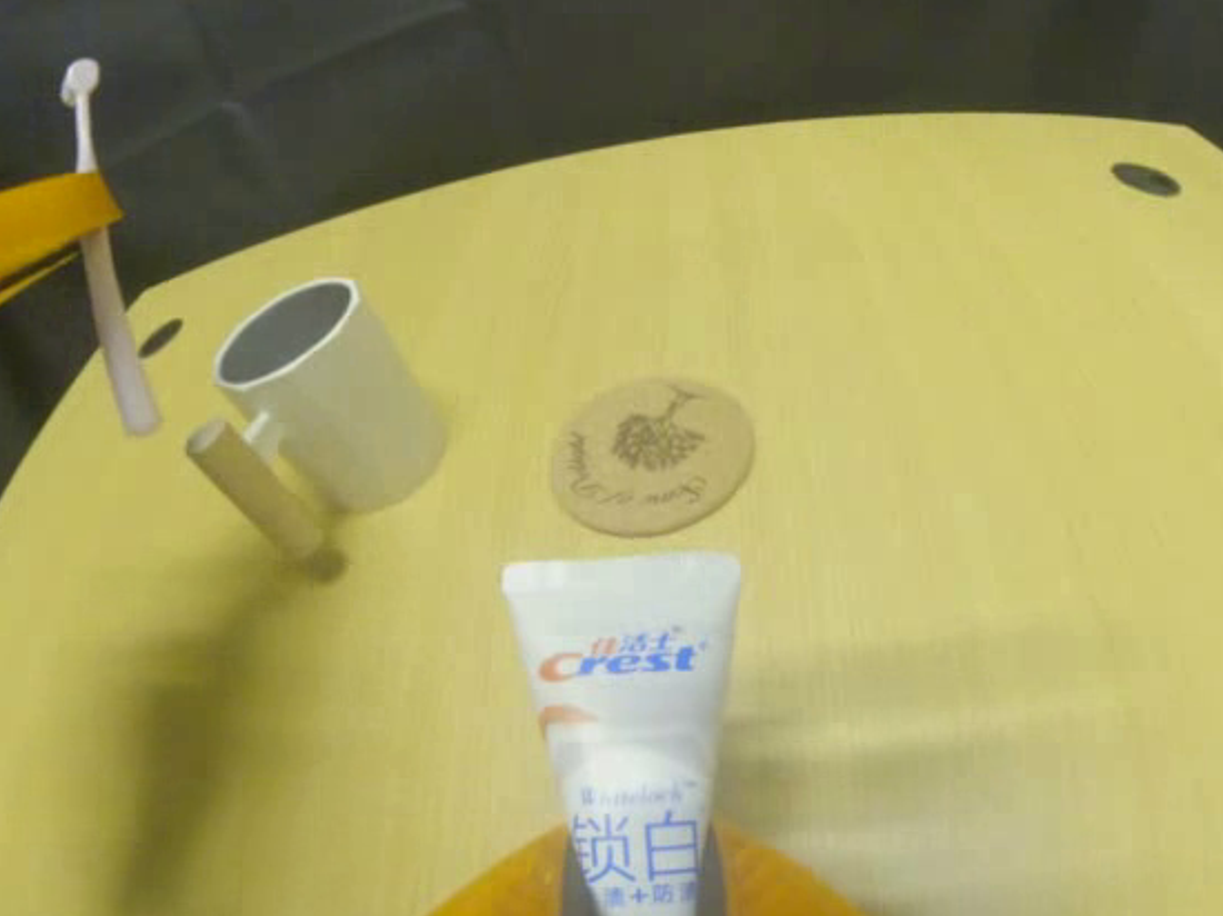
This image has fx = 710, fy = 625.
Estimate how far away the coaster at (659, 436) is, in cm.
33.3
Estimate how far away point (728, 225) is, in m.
0.438
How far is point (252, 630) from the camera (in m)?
0.316
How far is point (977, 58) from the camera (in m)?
0.452
